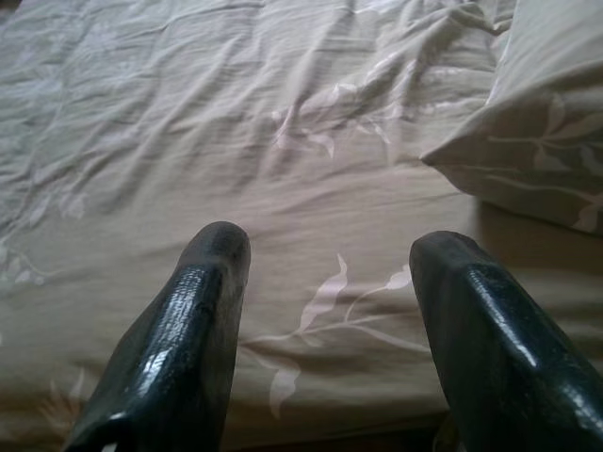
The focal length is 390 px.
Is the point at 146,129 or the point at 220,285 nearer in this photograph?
the point at 220,285

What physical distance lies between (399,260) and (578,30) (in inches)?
8.10

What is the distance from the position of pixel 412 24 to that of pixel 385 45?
1.85 inches

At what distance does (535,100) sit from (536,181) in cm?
6.3

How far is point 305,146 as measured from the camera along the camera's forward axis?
387 millimetres

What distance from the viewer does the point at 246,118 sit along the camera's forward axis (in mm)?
419

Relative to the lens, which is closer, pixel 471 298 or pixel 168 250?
pixel 471 298

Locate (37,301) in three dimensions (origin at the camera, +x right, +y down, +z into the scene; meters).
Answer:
(-0.255, 0.070, 0.351)

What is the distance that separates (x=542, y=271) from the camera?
28.6cm

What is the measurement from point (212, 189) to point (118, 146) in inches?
5.74

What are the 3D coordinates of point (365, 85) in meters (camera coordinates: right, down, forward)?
(0.063, -0.155, 0.410)

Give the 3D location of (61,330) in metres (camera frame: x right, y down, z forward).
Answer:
(-0.220, 0.093, 0.334)

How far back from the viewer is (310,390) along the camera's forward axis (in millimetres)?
294

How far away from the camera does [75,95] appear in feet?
1.630

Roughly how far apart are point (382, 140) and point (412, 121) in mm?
38

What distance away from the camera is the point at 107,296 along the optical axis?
342 mm

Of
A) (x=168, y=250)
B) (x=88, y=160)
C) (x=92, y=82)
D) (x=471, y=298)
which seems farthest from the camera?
(x=92, y=82)

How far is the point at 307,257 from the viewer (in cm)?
32.7

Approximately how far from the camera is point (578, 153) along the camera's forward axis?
25.1 cm

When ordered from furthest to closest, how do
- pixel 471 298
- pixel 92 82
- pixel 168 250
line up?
pixel 92 82 > pixel 168 250 > pixel 471 298

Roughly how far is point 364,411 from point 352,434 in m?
0.027

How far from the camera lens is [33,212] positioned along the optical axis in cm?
40.6

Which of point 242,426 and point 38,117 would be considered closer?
point 242,426
